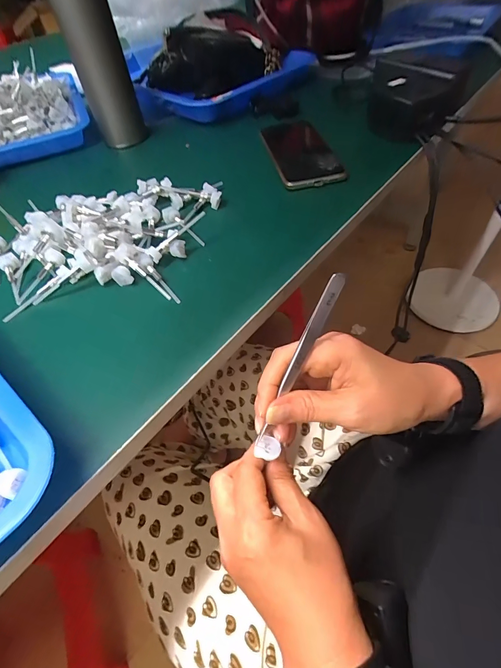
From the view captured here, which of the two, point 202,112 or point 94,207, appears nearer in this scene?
point 94,207

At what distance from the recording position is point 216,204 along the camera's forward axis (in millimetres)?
386

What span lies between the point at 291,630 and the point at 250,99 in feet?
1.95

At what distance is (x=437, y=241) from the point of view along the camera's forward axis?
1.38m

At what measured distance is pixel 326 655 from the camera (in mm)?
183

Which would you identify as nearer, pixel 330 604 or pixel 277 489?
pixel 330 604

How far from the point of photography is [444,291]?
1.16 meters

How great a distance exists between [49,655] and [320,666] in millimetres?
939

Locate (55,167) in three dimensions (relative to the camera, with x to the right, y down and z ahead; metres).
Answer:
(-0.309, -0.263, 0.541)

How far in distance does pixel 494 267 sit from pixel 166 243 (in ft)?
3.88

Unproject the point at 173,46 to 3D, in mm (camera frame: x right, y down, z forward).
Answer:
(-120, -445, 530)

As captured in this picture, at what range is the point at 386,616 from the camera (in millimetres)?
218

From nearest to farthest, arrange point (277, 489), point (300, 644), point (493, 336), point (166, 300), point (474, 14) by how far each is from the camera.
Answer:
point (300, 644) → point (277, 489) → point (166, 300) → point (474, 14) → point (493, 336)

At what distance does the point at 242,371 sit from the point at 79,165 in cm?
41.6

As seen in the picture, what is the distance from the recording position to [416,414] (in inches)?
9.11

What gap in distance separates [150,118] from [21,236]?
33.1 cm

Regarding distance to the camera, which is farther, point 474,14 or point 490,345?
point 490,345

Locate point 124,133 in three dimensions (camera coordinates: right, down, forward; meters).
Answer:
(-0.183, -0.291, 0.497)

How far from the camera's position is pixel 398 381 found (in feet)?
0.77

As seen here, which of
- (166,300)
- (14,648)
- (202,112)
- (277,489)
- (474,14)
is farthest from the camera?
(14,648)

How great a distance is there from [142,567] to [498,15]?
1.04 m

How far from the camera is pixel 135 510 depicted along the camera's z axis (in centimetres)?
42.9

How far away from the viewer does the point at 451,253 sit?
1.45m
